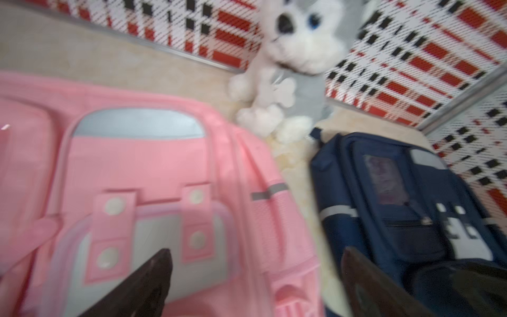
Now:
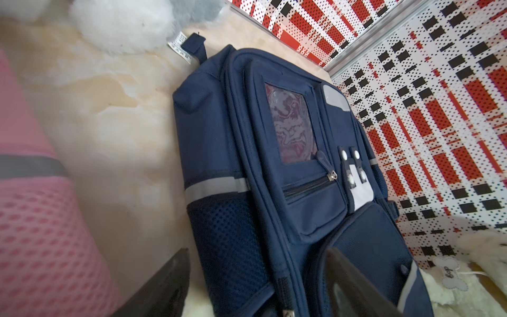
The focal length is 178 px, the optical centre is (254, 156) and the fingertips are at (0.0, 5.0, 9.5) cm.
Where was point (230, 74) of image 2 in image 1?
[342, 150]
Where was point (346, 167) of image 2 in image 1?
[443, 218]
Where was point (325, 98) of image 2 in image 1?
[415, 160]
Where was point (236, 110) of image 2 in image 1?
[347, 171]
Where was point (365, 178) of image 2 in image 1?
[476, 235]
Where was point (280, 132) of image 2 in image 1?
[376, 185]
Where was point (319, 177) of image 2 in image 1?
[413, 220]
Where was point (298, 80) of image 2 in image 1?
[388, 148]
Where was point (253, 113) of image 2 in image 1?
[358, 172]
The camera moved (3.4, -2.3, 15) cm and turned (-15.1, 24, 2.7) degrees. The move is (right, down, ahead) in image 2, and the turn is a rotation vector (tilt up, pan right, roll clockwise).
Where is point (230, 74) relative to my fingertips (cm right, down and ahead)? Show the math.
Match in image 1: (342, 150)
Lens distortion: small
Corrected for the turn = (342, 150) rotated by (15.1, -24, -2.7) degrees = (261, 102)
Shift in x = 261 - 230 = 31 px
Pixels from centre = 261 - 254 = 7 px
Depth = (focal length * move right - pixels from centre * move ahead) / shift = (178 * 3.4 - 7 * 15) / 31 = (605.2 - 105) / 31 = 500.2 / 31 = 16.1 cm
Right of the camera ~ -2.1 cm
Down from the camera ~ -7.0 cm
From the fingertips = (right, down, depth) - fingertips = (-2.1, -7.0, 16.1) - (0.0, 5.0, 9.5) = (-2.1, -12.0, 6.6) cm
Would the fingertips close on that exact spot? no
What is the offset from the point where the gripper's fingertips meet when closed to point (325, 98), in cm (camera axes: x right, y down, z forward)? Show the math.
Match in image 1: (415, 160)
Lens distortion: small, but non-square pixels can throw off triangulation
Estimated depth ~ 26.0 cm
Right of the camera ~ 10.5 cm
Down from the camera ~ -7.9 cm
From the fingertips = (right, down, depth) - fingertips = (10.5, -7.9, 26.0) - (0.0, 5.0, 9.5) = (10.5, -12.9, 16.5) cm
Would the fingertips close on that exact spot? no
